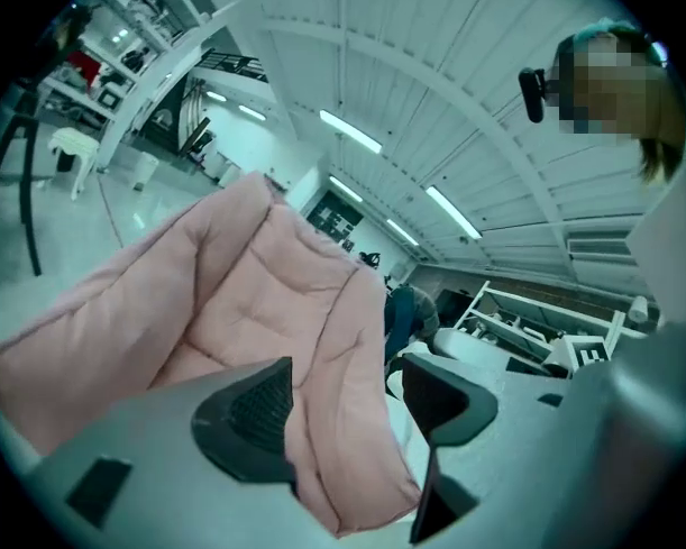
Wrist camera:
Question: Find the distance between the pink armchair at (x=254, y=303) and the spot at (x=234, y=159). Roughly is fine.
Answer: 5.5m.

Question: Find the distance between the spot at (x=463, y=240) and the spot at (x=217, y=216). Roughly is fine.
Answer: 3.8m.

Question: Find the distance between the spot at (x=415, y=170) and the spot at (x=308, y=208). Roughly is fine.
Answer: 3.3m.

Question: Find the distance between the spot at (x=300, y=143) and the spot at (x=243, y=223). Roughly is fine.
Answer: 4.9m.

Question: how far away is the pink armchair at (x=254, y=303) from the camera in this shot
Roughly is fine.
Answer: 0.5m.

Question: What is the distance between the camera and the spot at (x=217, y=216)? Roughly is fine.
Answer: 0.3m.

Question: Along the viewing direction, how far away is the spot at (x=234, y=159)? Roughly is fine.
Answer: 3.7m.

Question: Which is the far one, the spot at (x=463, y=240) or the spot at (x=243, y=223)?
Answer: The spot at (x=463, y=240).

